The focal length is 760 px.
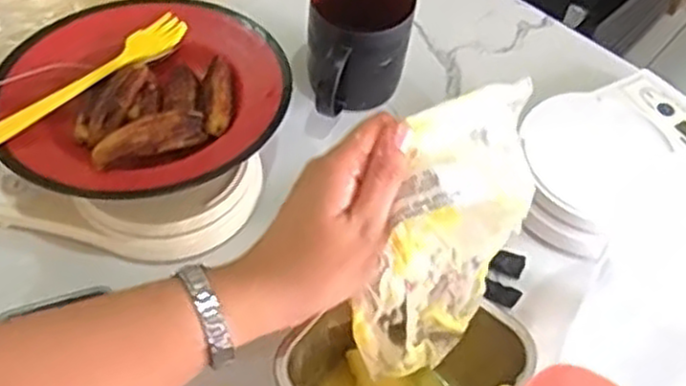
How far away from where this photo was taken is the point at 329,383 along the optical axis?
0.499m

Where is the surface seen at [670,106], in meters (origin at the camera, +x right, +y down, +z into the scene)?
(0.272, -0.072, 0.639)

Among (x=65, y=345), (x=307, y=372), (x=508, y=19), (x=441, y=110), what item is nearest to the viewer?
(x=65, y=345)

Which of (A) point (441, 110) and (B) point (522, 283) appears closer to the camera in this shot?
(A) point (441, 110)

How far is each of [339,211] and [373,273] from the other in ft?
0.154

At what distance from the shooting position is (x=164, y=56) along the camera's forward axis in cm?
58.8

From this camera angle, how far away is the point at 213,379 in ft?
1.644

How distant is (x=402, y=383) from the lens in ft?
1.609

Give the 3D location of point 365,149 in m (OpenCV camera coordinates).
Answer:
(0.011, -0.021, 0.379)

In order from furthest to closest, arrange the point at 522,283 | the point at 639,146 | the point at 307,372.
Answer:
1. the point at 639,146
2. the point at 522,283
3. the point at 307,372

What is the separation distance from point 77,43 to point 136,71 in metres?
0.059

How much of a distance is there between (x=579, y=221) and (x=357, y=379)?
195mm

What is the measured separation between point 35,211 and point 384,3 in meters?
0.295

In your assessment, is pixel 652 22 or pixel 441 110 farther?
pixel 652 22

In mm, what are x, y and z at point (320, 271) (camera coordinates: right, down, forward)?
(-11, 37, 365)

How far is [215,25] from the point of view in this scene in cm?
60.4

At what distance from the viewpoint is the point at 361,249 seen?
36.6 centimetres

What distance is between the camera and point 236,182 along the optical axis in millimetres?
538

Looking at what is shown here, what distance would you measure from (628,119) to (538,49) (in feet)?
0.396

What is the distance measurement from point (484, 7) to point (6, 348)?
0.537 metres

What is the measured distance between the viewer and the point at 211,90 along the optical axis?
1.839 feet

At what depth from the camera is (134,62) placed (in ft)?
1.891
